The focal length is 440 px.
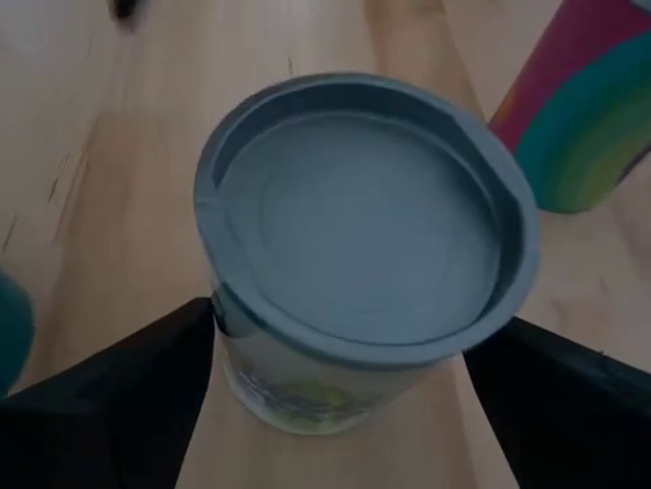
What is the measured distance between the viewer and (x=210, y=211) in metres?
0.078

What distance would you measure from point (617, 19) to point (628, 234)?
0.330 ft

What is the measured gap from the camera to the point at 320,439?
13.4 cm

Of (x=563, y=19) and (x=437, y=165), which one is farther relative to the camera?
(x=563, y=19)

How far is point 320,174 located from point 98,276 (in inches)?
4.02

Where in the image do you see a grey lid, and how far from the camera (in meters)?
(366, 231), 0.085 meters

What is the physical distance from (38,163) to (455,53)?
0.219 m

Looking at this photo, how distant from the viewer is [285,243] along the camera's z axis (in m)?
0.082

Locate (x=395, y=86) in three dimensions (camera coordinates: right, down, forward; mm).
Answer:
(15, -33, 93)

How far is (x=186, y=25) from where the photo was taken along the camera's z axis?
0.758 feet

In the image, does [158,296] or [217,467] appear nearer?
[217,467]

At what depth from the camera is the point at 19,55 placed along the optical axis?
0.661 feet

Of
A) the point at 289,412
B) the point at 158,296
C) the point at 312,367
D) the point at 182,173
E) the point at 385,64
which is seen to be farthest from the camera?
the point at 385,64

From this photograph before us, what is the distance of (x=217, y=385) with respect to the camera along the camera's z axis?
0.138 metres

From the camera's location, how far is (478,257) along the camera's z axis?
0.271 ft

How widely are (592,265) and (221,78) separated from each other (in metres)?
0.187

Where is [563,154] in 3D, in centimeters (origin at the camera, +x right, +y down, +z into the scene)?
(9.3, -3.5, 17.4)

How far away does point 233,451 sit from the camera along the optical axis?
0.128 metres
